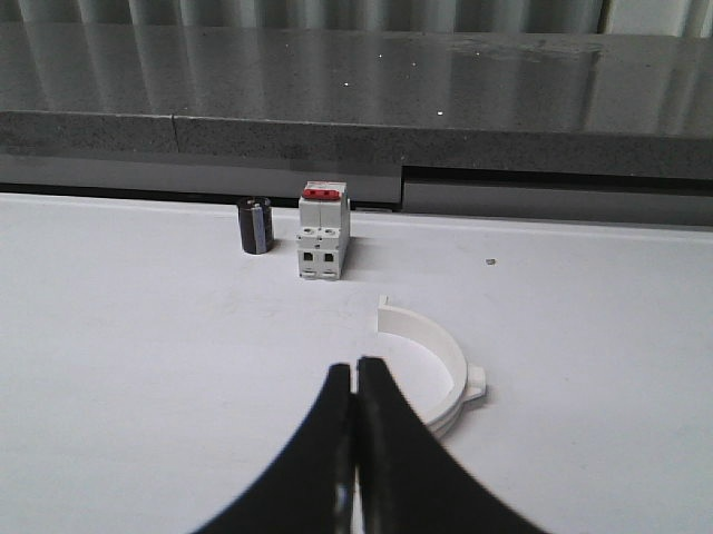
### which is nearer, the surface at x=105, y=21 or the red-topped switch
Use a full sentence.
From the camera's viewpoint, the closer of the surface at x=105, y=21 and the red-topped switch is the red-topped switch.

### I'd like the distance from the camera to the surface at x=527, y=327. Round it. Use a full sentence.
The camera is separated from the surface at x=527, y=327 by 0.41 m.

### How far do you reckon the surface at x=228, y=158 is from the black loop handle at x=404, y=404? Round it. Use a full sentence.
I'd need a view that shows the black loop handle, and this one doesn't.

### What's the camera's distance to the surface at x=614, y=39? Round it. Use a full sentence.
From the viewpoint of this photo, the surface at x=614, y=39 is 0.94 m away.

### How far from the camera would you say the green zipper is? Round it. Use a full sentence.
I can't spot any green zipper.

